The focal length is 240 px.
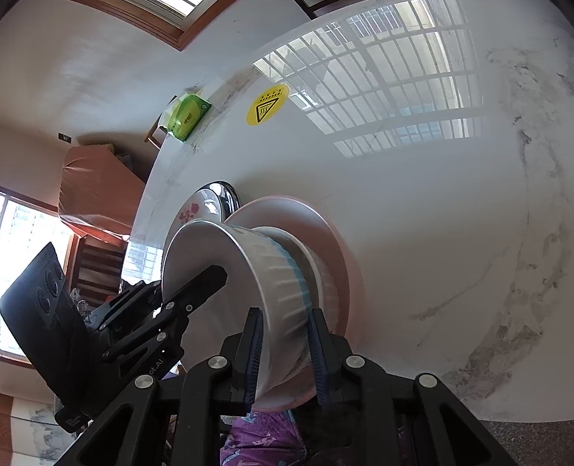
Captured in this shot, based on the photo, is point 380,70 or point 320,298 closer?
point 320,298

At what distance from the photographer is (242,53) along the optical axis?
1.052 m

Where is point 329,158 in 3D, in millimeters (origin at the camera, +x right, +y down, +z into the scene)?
(47, -84, 260)

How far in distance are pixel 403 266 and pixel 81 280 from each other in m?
3.178

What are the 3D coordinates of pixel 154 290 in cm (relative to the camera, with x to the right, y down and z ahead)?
(-10.8, 4.5, 17.4)

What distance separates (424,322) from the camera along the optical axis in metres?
0.152

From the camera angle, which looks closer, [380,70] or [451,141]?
[451,141]

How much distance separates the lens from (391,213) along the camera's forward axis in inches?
7.74

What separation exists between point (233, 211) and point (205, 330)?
0.493 feet

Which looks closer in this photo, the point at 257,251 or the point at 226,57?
the point at 257,251

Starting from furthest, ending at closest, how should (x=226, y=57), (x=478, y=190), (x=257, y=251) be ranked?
(x=226, y=57)
(x=478, y=190)
(x=257, y=251)

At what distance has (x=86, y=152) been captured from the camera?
5.682 ft

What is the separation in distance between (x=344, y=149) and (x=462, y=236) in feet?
0.498

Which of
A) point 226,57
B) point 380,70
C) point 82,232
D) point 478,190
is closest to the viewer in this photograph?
point 478,190

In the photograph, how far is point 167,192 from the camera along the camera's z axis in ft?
1.852

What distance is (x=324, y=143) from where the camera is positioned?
0.893 ft

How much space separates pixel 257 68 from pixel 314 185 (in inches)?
16.88

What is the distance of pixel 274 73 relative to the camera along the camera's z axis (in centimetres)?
42.4

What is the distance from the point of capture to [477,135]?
158 millimetres

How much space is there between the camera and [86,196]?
5.644 ft

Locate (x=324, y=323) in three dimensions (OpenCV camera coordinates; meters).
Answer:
(0.017, 0.040, 0.102)

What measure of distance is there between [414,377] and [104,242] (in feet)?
10.187

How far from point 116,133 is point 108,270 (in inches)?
62.16
